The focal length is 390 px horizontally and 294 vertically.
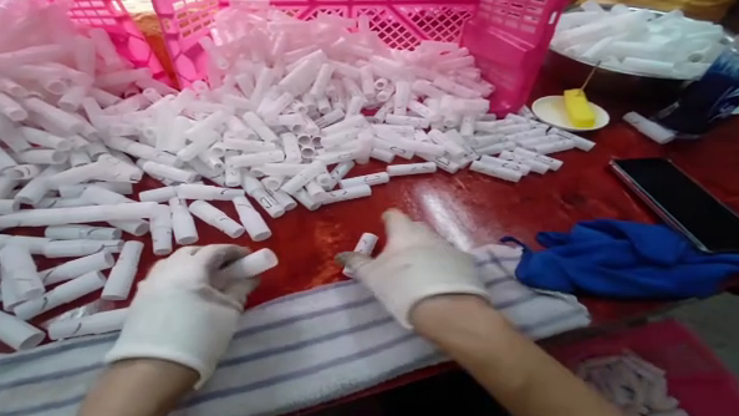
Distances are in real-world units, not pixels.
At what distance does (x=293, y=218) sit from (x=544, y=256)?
25.8 centimetres

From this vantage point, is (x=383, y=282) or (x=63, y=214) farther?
(x=63, y=214)

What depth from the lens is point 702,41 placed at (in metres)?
0.583

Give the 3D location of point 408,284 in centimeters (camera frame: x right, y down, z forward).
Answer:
(2.7, 7.3, 31.0)

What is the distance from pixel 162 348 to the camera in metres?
0.249

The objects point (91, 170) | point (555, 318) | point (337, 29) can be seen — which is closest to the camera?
point (555, 318)

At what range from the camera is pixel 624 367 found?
103.7 centimetres

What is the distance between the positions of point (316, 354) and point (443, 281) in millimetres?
135

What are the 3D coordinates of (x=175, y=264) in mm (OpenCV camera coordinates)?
(-149, 56, 297)

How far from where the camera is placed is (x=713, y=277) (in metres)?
0.427

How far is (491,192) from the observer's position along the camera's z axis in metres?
0.488

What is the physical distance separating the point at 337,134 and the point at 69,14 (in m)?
0.452

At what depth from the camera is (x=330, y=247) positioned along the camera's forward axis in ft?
1.388

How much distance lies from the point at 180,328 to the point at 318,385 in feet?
0.431

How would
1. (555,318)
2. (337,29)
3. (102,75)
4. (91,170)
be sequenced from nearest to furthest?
(555,318) → (91,170) → (102,75) → (337,29)

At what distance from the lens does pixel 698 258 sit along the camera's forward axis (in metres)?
0.440

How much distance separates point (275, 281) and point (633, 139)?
0.548m

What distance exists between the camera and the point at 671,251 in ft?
1.408

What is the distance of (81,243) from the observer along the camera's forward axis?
38.0 centimetres

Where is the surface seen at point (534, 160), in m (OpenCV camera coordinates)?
(0.208, -0.084, 0.518)

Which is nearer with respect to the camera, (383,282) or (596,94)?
(383,282)

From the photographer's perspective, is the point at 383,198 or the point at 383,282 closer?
the point at 383,282

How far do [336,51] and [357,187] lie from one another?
0.940 ft
